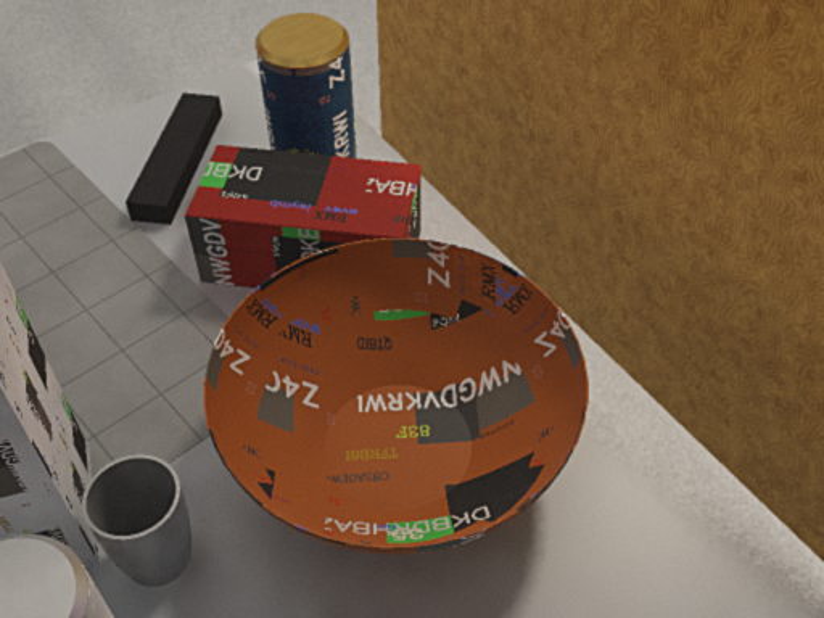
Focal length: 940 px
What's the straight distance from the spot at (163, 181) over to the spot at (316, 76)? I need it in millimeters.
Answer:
approx. 152 mm
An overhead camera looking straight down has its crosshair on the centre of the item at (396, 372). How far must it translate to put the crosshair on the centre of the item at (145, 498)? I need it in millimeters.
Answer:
approx. 153 mm
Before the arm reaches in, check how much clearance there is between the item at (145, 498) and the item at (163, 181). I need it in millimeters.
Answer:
approx. 248 mm
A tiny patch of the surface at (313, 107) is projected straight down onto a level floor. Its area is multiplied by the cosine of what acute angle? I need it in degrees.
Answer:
approx. 90 deg
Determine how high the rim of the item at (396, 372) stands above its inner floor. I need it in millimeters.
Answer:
approx. 72 mm
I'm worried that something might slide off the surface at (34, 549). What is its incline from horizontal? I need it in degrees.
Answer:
approx. 1 deg
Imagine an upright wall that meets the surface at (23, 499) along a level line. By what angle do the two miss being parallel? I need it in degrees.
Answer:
approx. 0 deg
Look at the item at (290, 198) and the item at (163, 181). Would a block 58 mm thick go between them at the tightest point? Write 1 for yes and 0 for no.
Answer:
0
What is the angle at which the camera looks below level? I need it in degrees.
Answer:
approx. 49 deg
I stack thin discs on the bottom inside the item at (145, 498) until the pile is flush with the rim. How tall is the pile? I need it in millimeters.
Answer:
approx. 62 mm
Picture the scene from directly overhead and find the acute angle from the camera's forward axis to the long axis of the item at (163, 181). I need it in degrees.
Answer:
approx. 9 deg
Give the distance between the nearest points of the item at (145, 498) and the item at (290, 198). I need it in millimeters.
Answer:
approx. 182 mm
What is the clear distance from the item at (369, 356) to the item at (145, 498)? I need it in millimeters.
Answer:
approx. 24 mm
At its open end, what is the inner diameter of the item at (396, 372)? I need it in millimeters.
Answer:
approx. 209 mm
